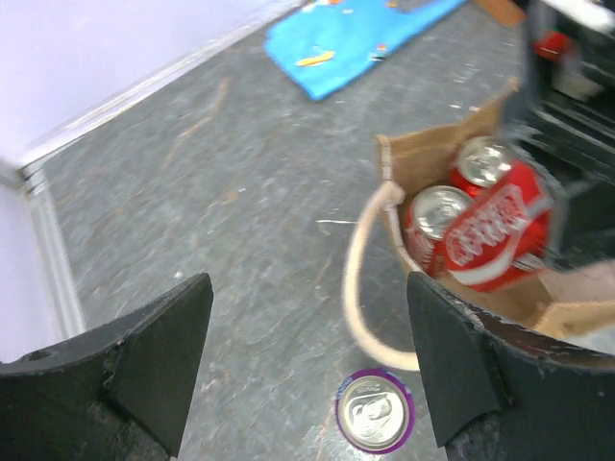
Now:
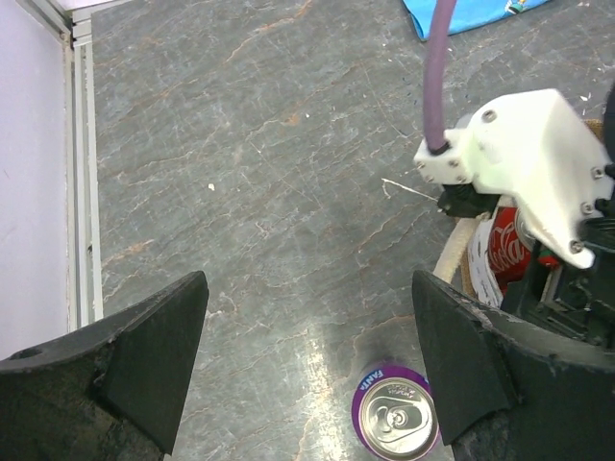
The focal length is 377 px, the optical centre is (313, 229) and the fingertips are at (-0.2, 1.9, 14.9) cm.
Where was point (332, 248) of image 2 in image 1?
[293, 292]
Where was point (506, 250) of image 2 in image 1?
[418, 245]
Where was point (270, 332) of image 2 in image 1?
[262, 384]
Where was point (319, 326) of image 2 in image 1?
[303, 363]
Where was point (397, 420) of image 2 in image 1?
[371, 413]
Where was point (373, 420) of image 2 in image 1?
[353, 420]
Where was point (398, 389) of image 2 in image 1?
[366, 387]
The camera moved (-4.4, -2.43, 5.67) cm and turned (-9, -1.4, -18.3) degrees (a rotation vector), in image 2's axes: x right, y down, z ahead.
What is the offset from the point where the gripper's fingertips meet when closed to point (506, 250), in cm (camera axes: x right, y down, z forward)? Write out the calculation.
Match in image 1: (418, 245)
Lens distortion: small
Corrected for the turn = (418, 245) rotated by (9, 1.4, 18.3) degrees = (427, 220)
Parallax in x = 427 - 506 = -79 px
Pixels from centre = 427 - 313 = 114 px
Depth = (focal length * move right - pixels from centre * move ahead) / parallax = (377 * (-4.4) - 114 * 5.67) / (-79) = (-1658.8 - 646.38) / (-79) = -2305.18 / (-79) = 29.2 cm
Right of the camera ~ 15.2 cm
Down from the camera ~ 1.6 cm
Offset = (right, down, depth) - fingertips = (15.2, 1.6, 29.2) - (-0.2, 1.9, 14.9) = (15.4, -0.3, 14.3) cm
Between the fingers? no
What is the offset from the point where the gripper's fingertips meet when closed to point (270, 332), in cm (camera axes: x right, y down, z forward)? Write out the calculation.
Match in image 1: (262, 384)
Lens distortion: small
Corrected for the turn = (262, 384) rotated by (9, 1.4, 18.3) degrees = (239, 298)
Parallax in y = 298 - 332 = -34 px
Pixels from centre = 298 - 229 = 69 px
Depth = (focal length * move down - pixels from centre * move ahead) / parallax = (377 * (-2.43) - 69 * 5.67) / (-34) = (-916.11 - 391.23) / (-34) = -1307.34 / (-34) = 38.5 cm
Right of the camera = (x - centre x) * depth / focal length = (270 - 313) * 38.5 / 377 = -4.4 cm
Down from the camera = (y - centre y) * depth / focal length = (332 - 229) * 38.5 / 377 = 10.5 cm
Offset = (right, down, depth) - fingertips = (-4.4, 10.5, 38.5) - (-0.2, 1.9, 14.9) = (-4.2, 8.6, 23.6) cm
Between the fingers? no
